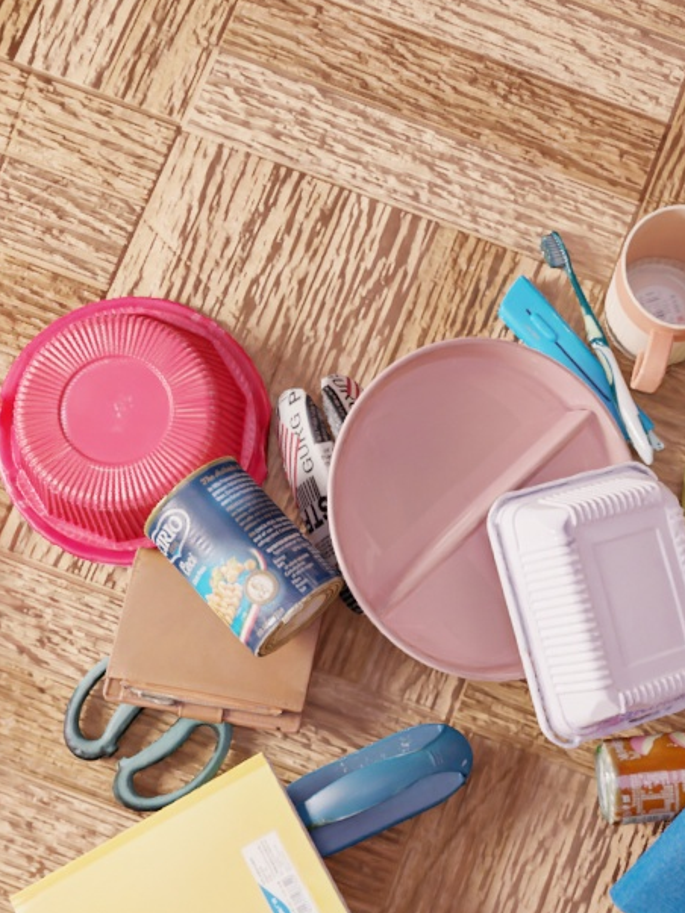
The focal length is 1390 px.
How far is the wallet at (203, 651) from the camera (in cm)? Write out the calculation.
Opposite edges: (118, 622), (312, 664)
Actual span across the line of sight ~ 13.2 cm
Apparent span = sqrt((312 - 118)**2 + (664 - 622)**2) = 198 px
Distance from the camera = focal length * actual span / apparent span = 1390 * 13.2 / 198 = 92.7 cm
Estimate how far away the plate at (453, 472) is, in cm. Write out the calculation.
Opposite edges: (535, 350), (390, 641)
Actual span across the line of sight ~ 21.7 cm
Apparent span = sqrt((535 - 390)**2 + (641 - 350)**2) = 325 px
Distance from the camera = focal length * actual span / apparent span = 1390 * 21.7 / 325 = 92.8 cm
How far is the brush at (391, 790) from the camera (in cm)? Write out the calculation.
Opposite edges: (302, 822), (469, 742)
Actual span across the line of sight ~ 12.0 cm
Apparent span = sqrt((469 - 302)**2 + (822 - 742)**2) = 185 px
Distance from the camera = focal length * actual span / apparent span = 1390 * 12.0 / 185 = 90.2 cm
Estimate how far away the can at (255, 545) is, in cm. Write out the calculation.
Opposite edges: (177, 483), (304, 626)
Actual span across the line of sight ~ 12.2 cm
Apparent span = sqrt((304 - 177)**2 + (626 - 483)**2) = 191 px
Distance from the camera = focal length * actual span / apparent span = 1390 * 12.2 / 191 = 88.8 cm
